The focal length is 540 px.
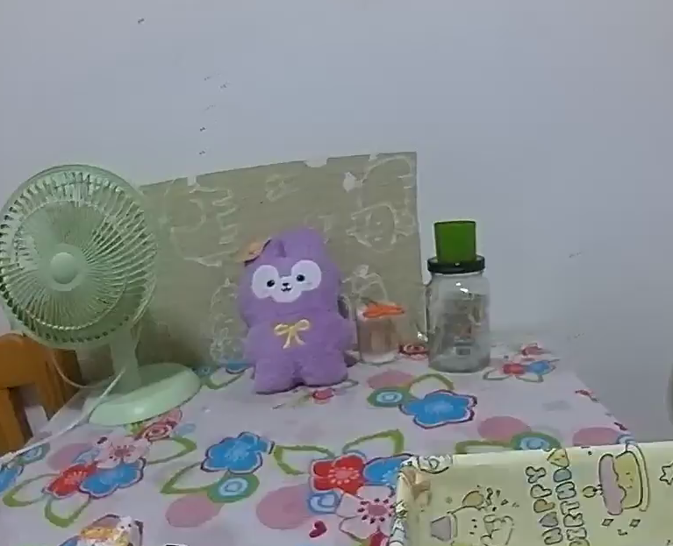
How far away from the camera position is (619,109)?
745mm

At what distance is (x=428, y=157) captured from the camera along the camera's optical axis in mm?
772

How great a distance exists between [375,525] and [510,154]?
1.912ft

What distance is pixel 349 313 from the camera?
2.627 feet

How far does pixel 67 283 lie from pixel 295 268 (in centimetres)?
29.9

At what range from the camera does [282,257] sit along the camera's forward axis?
745mm

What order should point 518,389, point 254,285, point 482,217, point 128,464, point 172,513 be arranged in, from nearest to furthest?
point 172,513 → point 128,464 → point 518,389 → point 254,285 → point 482,217

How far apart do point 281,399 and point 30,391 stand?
0.504 metres

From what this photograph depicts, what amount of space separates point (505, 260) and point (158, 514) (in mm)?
600

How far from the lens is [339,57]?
2.458 feet

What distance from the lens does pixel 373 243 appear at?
0.796m

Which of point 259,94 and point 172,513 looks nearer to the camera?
point 172,513

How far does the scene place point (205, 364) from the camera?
0.829m

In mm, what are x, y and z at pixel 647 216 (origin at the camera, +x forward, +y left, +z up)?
(771, -489, 114)

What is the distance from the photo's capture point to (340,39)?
2.443 ft

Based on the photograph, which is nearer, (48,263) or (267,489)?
(267,489)

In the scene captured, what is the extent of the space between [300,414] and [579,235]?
19.90 inches

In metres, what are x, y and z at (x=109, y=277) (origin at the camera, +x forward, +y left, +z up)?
(0.585, 0.260, 0.006)

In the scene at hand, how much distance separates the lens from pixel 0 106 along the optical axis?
75.5 cm

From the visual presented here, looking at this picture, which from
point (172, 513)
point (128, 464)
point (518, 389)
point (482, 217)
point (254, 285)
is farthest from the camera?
point (482, 217)

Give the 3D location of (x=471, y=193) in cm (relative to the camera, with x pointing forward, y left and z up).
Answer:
(77.9, -19.4, 12.2)

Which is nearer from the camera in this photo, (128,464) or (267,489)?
(267,489)

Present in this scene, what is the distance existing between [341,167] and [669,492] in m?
0.619
